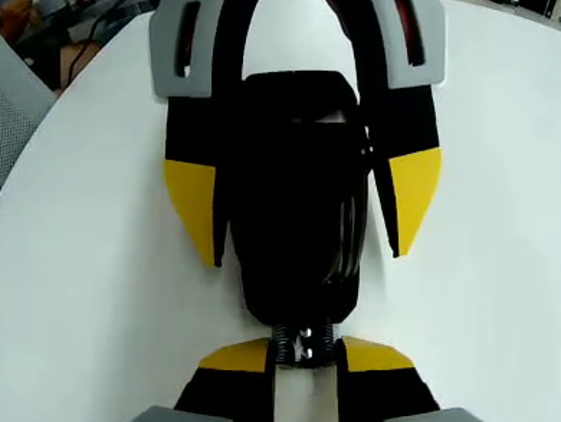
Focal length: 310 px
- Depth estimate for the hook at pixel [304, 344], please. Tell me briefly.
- It's 0.109 meters away.
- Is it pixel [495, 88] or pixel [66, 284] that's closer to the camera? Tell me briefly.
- Pixel [66, 284] is closest.
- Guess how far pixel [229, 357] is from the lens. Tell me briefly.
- Close to 0.089 meters.
